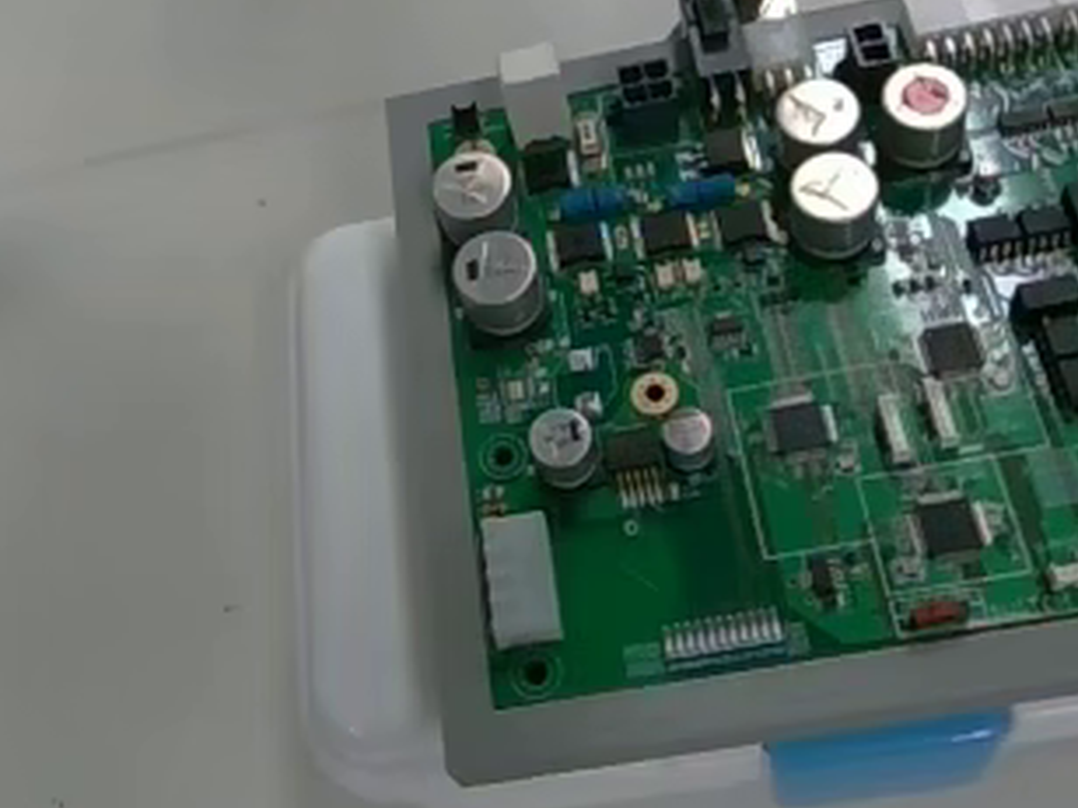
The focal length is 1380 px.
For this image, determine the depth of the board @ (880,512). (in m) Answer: The depth is 0.262 meters.
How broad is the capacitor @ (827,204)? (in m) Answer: I'd put it at 0.017 meters.
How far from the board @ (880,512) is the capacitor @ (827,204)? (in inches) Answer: Close to 2.5 inches.
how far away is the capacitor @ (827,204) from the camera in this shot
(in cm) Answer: Close to 28.1 centimeters.
